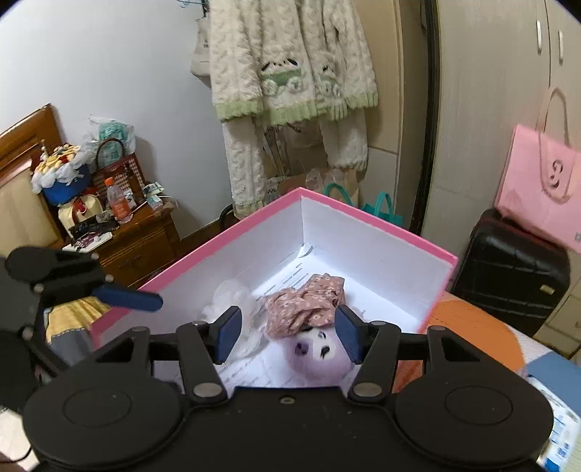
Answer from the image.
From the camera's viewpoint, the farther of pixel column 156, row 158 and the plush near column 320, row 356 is pixel column 156, row 158.
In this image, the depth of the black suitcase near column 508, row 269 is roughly 550 millimeters.
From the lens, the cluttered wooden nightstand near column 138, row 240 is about 878 millimeters away.
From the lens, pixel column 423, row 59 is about 751 millimeters away.
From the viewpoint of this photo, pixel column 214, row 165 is 1338 millimeters away.
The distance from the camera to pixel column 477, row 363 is 56 millimeters.
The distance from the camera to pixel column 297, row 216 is 351 millimeters.
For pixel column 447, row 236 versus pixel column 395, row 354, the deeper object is pixel column 447, row 236.
